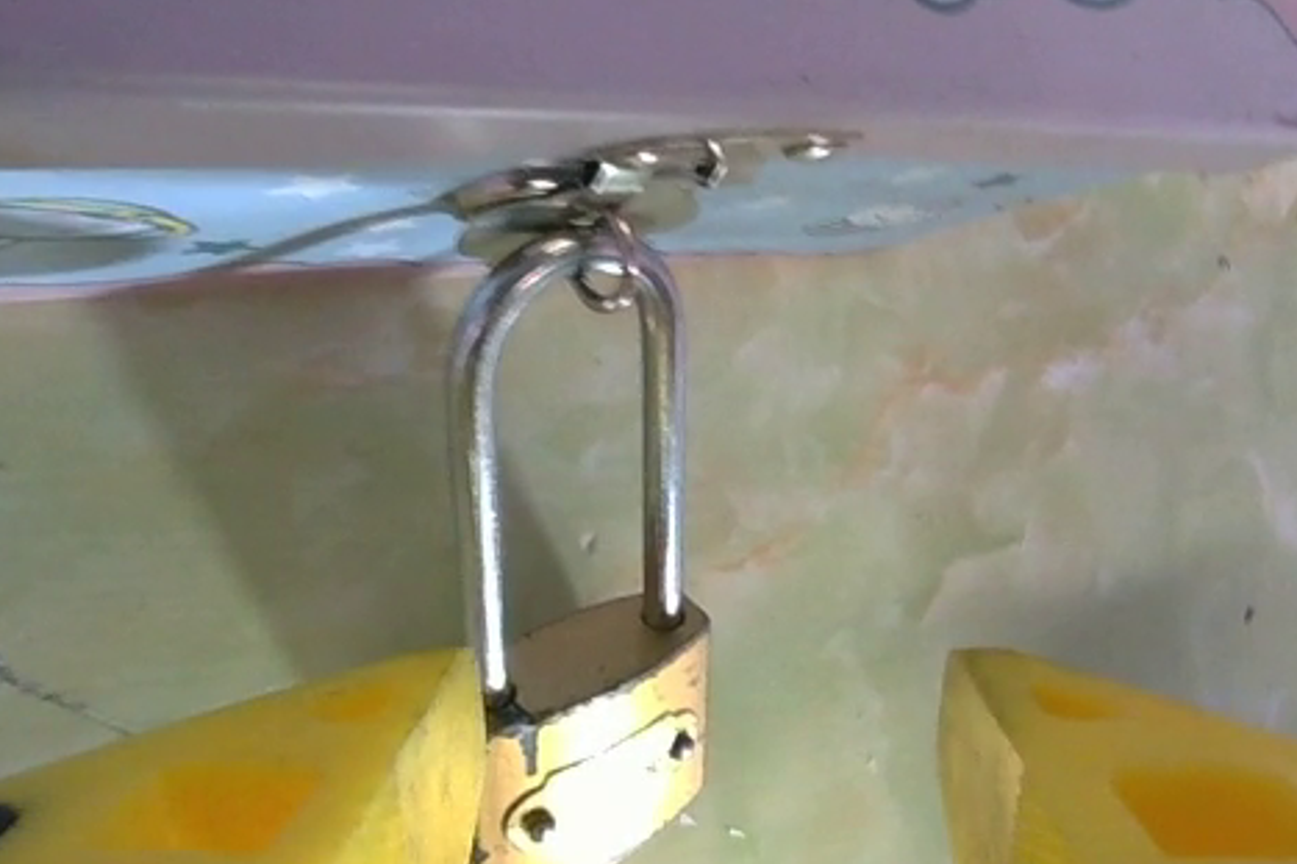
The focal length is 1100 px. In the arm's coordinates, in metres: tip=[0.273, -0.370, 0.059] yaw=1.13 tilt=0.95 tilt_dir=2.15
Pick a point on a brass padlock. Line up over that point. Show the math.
Brass padlock: pixel (601, 695)
Going straight down, the gripper lands at: (570, 623)
Offset right in the picture ≈ 0.000 m
Offset up in the picture ≈ -0.007 m
Picture right, in the arm's axes = (cos(yaw), sin(yaw)) = (cos(1.13), sin(1.13)) = (0.427, 0.904)
Picture up, in the arm's axes = (-sin(yaw), cos(yaw)) = (-0.904, 0.427)
Move = offset right × picture right + offset up × picture up = 0.000 × (0.427, 0.904) + (-0.007) × (-0.904, 0.427) = (0.006, -0.003) m
Target = tip + move = (0.273, -0.370) + (0.006, -0.003) = (0.279, -0.373) m
Length of the move = √(0.006² + (-0.003)²) = 0.007 m
Lined up before moving (within 0.02 m)? 0.007 < 0.02, so yes
